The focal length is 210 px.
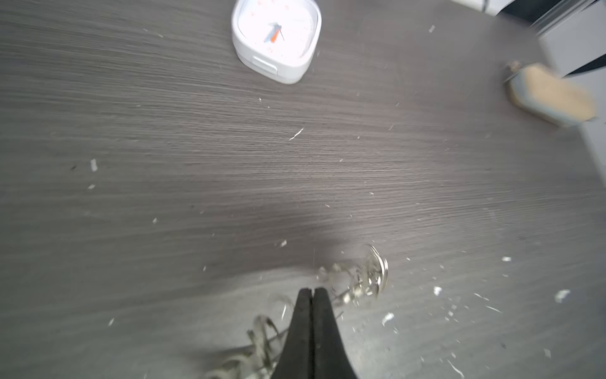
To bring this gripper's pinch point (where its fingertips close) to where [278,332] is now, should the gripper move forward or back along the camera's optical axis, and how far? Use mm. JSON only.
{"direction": "forward", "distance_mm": 94}

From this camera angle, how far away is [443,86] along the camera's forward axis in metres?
0.368

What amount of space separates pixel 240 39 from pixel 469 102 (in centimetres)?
39.1

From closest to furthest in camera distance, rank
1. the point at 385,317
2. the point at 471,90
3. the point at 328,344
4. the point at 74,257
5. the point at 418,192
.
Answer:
the point at 328,344 < the point at 74,257 < the point at 385,317 < the point at 418,192 < the point at 471,90

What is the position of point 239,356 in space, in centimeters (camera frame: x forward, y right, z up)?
(17.8, -6.0, -13.8)

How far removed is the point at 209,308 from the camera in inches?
7.08

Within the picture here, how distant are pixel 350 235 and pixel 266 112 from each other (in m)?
0.163

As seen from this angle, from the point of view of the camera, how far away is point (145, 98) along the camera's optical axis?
0.209 m

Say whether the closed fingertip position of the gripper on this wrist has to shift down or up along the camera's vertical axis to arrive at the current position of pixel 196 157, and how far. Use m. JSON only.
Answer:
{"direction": "up", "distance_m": 0.073}

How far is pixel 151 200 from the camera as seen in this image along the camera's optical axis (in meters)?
0.188

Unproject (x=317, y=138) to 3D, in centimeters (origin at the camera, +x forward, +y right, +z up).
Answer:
(25.9, 0.9, 4.9)

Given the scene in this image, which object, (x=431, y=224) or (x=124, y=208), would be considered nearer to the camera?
(x=124, y=208)

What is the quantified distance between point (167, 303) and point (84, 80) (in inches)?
8.05

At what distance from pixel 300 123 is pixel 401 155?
14.7 cm

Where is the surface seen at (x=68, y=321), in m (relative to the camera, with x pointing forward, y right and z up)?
(0.152, -0.174, -0.094)

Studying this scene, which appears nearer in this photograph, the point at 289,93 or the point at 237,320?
the point at 237,320

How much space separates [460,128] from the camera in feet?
1.154

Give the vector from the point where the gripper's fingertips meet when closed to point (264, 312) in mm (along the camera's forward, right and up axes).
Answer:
(98, -41, -61)

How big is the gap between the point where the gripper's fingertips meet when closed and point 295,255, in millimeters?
122

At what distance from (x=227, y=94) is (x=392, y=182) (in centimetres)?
22.4

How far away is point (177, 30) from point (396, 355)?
406 millimetres

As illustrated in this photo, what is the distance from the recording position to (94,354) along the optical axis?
15.2 cm

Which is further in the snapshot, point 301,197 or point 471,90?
point 471,90

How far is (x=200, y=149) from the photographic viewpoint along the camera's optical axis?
212 millimetres

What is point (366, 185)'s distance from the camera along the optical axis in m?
0.263

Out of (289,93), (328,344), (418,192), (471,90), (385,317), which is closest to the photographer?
(328,344)

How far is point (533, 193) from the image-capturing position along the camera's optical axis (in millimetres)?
366
